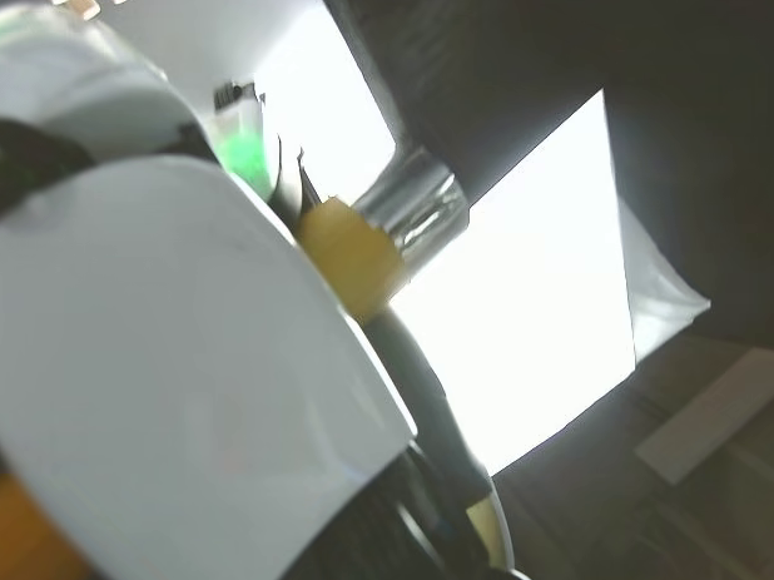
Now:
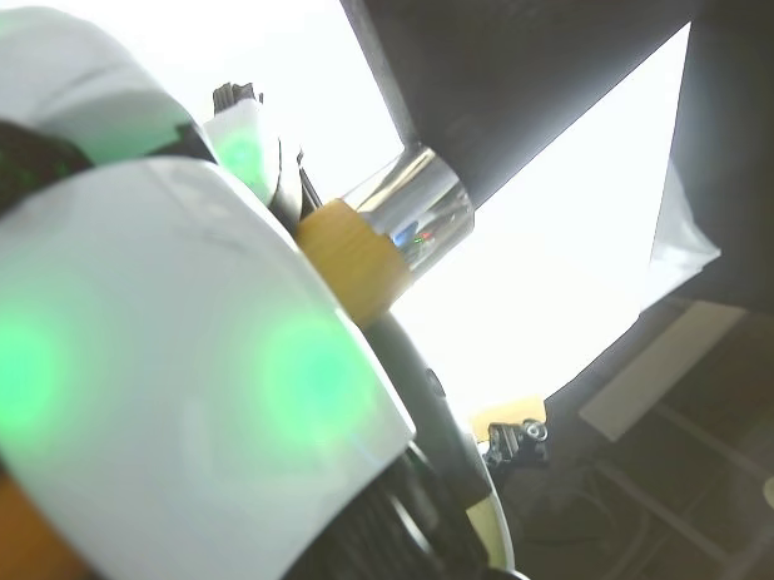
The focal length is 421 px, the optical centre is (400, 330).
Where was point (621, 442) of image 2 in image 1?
[683, 486]
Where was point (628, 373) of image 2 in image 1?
[690, 410]
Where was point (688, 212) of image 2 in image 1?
[665, 266]
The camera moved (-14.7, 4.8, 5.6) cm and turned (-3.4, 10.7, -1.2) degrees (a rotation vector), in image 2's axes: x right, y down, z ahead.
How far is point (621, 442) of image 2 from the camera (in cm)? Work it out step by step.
Same point in image 1: (683, 486)
Lens distortion: too large to triangulate
Estimated depth ≈ 174.0 cm
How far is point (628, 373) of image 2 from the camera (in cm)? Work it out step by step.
Same point in image 1: (690, 410)
Lens distortion: too large to triangulate
Estimated depth ≈ 176.0 cm
